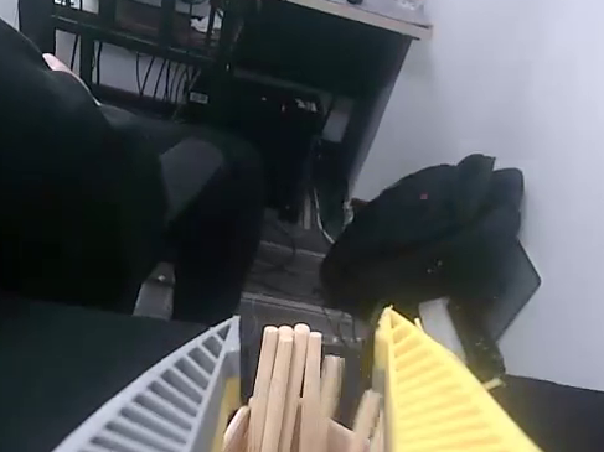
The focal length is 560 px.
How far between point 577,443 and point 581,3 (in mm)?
1107

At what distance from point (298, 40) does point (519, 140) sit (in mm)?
620

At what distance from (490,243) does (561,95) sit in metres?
0.356

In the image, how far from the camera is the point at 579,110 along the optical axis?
1.163 m

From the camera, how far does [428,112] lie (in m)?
1.746

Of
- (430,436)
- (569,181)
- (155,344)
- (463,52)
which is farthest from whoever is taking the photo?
(463,52)

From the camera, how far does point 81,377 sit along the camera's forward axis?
0.353 meters

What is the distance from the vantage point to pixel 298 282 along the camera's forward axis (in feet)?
4.782

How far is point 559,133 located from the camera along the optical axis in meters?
1.201

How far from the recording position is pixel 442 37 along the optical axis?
1743 mm

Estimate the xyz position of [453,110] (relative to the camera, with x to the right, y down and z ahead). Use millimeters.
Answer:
(432, -329, 1614)

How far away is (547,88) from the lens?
1.269 metres

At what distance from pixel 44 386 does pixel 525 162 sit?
1.179 m

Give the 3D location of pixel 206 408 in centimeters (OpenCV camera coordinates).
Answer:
(-1.7, 3.2, 9.8)

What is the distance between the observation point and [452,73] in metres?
1.661

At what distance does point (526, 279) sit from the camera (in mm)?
1192

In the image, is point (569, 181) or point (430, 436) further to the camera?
point (569, 181)

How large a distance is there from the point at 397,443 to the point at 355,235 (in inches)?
53.53

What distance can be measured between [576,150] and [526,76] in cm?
28.4

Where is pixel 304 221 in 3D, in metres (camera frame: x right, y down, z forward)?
(0.007, -0.015, 1.673)

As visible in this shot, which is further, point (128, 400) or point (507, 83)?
point (507, 83)

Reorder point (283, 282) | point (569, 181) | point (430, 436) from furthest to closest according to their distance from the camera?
1. point (283, 282)
2. point (569, 181)
3. point (430, 436)
